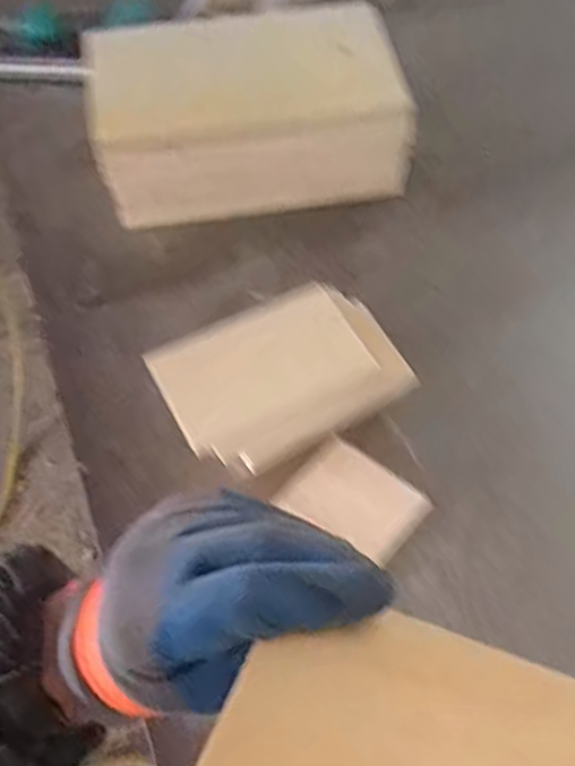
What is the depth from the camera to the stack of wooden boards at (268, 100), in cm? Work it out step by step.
Edges: (89, 134), (413, 96)
True span parallel to the image plane ≈ 40.0 cm
Span in pixels = √((413 − 89)² + (134 − 96)²) = 326 px
Focal length ≈ 770 px
Distance from the camera = focal length × true span / span in pixels = 770 × 40.0 / 326 = 94.5 cm
